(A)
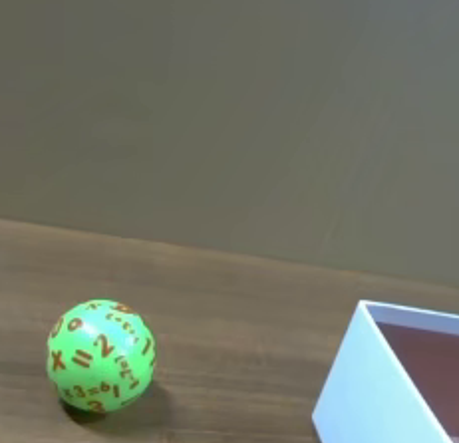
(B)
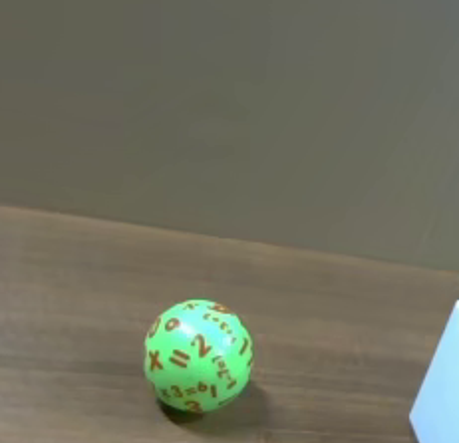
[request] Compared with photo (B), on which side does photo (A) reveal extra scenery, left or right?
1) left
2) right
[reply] 2
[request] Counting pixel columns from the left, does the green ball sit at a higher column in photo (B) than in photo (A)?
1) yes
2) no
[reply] 1
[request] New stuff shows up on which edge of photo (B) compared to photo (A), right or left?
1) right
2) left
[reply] 2
